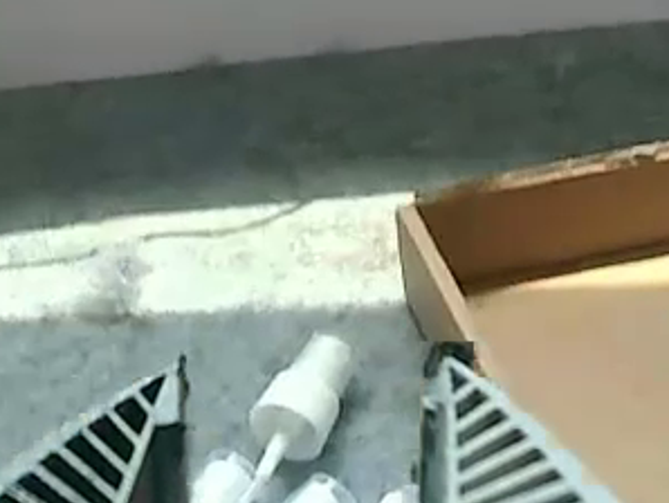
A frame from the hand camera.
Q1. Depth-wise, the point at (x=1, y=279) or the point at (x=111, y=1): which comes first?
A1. It looks like the point at (x=1, y=279) is nearer.

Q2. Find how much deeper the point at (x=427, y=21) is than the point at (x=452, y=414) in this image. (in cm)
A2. 35.9 cm, approximately.

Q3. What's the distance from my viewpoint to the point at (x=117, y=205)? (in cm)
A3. Depth: 40.4 cm.

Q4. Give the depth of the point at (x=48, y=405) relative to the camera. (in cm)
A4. 32.2 cm.

